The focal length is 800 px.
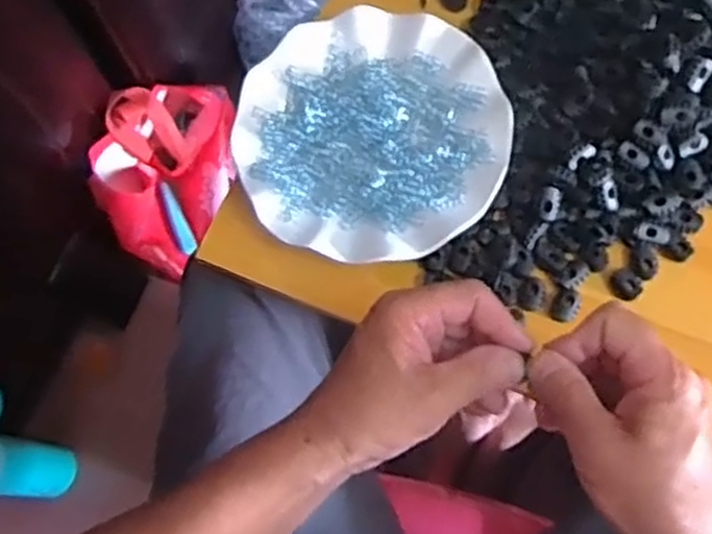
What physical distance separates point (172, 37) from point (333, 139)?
480mm

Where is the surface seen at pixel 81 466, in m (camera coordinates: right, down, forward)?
(-0.330, 0.240, 0.969)

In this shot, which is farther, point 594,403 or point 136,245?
point 136,245

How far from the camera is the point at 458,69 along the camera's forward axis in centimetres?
55.4

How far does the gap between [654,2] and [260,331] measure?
13.77 inches

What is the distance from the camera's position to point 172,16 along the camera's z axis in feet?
3.03

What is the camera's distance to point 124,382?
3.290 ft

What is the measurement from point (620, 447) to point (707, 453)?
0.04m

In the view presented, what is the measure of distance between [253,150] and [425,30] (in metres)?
0.15

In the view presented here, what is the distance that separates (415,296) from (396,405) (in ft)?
0.19

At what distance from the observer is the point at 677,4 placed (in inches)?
20.74

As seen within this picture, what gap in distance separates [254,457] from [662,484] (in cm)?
19.7

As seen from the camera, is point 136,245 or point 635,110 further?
point 136,245

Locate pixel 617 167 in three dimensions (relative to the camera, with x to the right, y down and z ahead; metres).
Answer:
(0.173, -0.066, 0.524)

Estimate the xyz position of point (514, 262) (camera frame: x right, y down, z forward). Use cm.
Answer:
(10.3, -0.3, 51.9)

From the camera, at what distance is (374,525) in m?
0.61

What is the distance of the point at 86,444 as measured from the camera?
97.8 centimetres

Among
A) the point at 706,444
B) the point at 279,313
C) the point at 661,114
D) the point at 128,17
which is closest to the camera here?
the point at 706,444

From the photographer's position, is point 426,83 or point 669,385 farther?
point 426,83

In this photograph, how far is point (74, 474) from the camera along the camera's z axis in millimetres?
958

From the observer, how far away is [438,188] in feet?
1.73

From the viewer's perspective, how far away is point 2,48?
0.70 meters

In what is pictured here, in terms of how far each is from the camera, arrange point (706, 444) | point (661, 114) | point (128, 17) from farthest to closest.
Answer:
point (128, 17), point (661, 114), point (706, 444)
